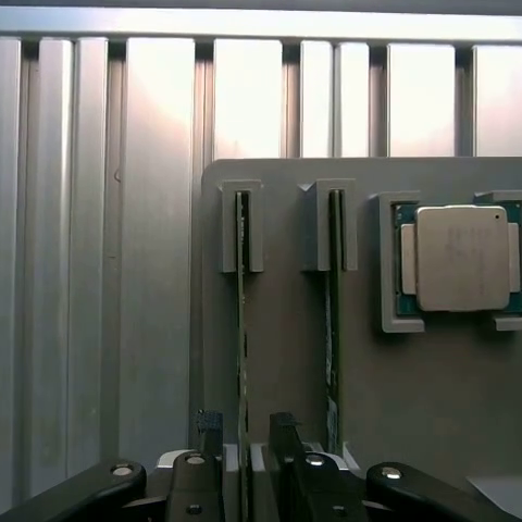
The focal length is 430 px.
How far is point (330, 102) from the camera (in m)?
0.195
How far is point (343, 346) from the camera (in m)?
0.184
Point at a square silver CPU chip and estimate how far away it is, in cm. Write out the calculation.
Pixel: (461, 239)
Edge pixels: (462, 206), (462, 311)
Size in the image = 311 - 206 = 105 px
Actual size ≈ 4.3 cm
Depth = focal length × actual size / size in the image = 430 × 4.3 / 105 = 17.6 cm
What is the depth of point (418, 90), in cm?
19.5
